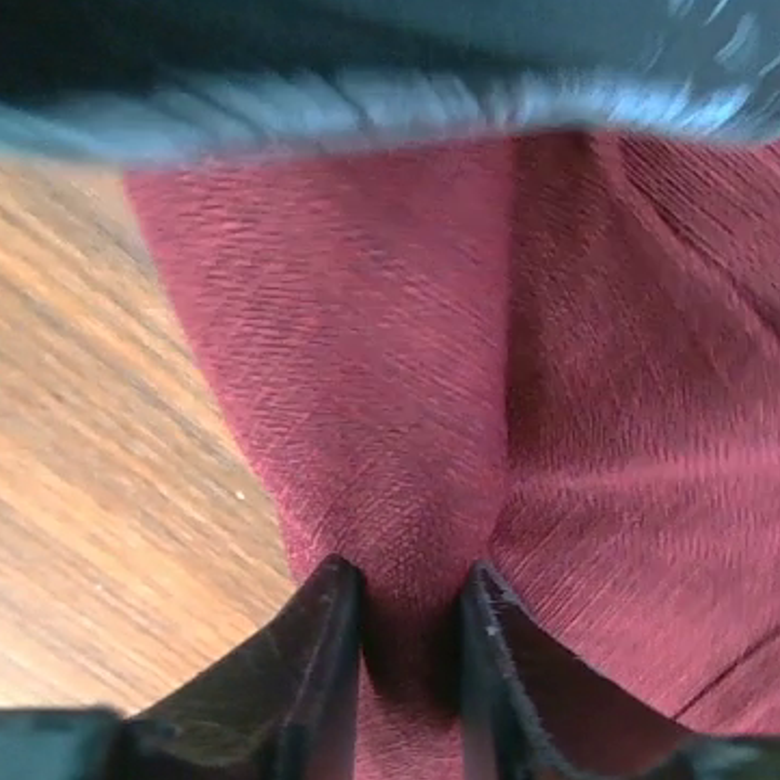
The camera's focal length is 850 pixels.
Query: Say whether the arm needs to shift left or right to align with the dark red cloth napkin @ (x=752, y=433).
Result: Right.
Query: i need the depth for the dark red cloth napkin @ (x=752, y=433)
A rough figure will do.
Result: 13 centimetres.
